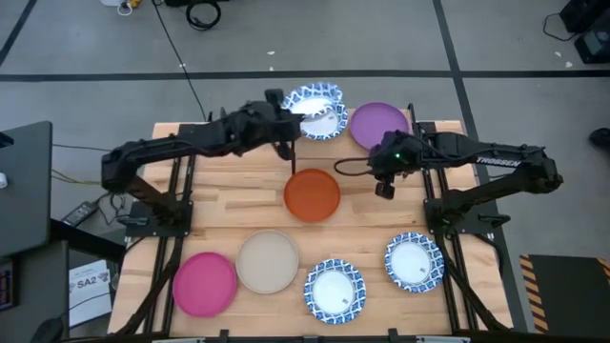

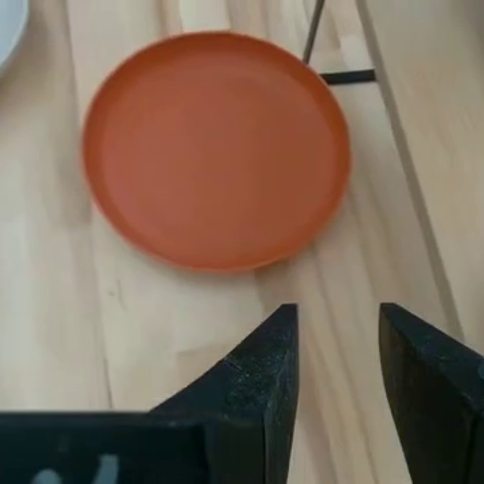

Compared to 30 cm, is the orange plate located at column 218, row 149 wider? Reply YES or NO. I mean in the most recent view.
NO
